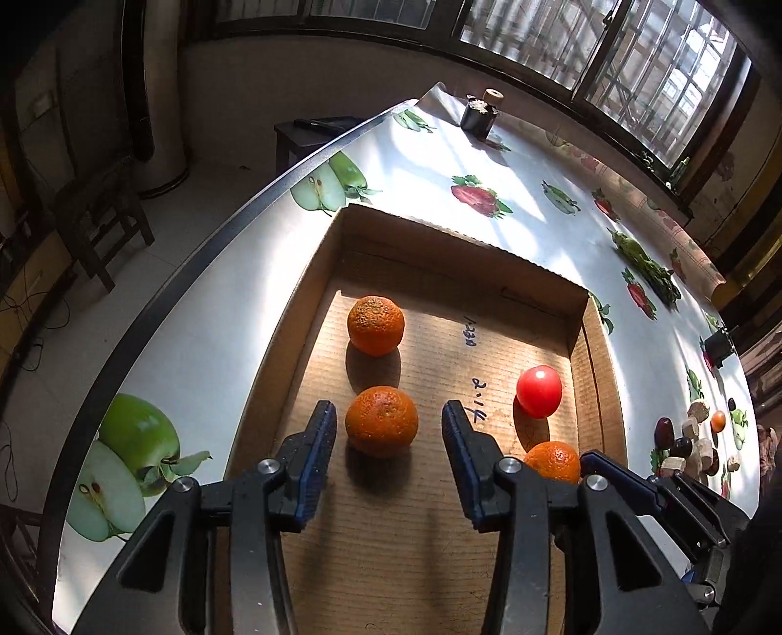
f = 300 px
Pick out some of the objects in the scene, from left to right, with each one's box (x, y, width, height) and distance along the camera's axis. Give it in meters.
- cardboard box: [227, 205, 399, 430], 0.117 m
- wooden stool: [274, 116, 90, 60], 0.815 m
- orange fruit: [345, 386, 74, 72], 0.126 m
- orange fruit: [348, 296, 57, 61], 0.151 m
- red tomato: [517, 365, 46, 54], 0.156 m
- orange fruit: [522, 441, 59, 43], 0.127 m

